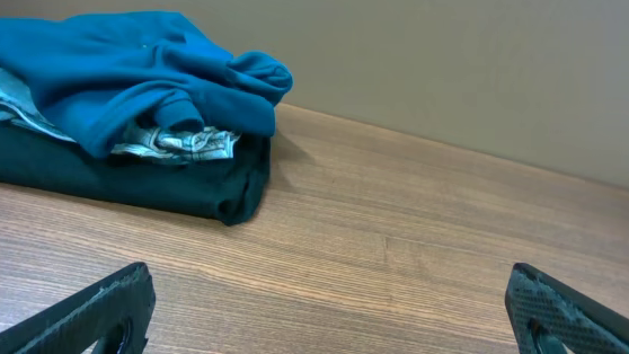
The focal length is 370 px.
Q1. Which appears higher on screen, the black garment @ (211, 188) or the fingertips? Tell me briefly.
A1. In the picture, the black garment @ (211, 188) appears higher than the fingertips.

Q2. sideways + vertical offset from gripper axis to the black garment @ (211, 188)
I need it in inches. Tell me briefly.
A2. It's 4 in left and 4 in down.

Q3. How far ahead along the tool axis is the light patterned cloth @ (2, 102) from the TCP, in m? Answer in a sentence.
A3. Ignoring sideways offset, the light patterned cloth @ (2, 102) is ahead of the fingertips along the approach axis by 0.25 m.

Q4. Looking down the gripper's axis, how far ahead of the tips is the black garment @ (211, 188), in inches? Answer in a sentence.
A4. The remaining forward travel before the fingers are even with the black garment @ (211, 188) is 8 in.

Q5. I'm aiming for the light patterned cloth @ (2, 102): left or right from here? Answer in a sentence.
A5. With respect to the fingers, the light patterned cloth @ (2, 102) is located on the left.

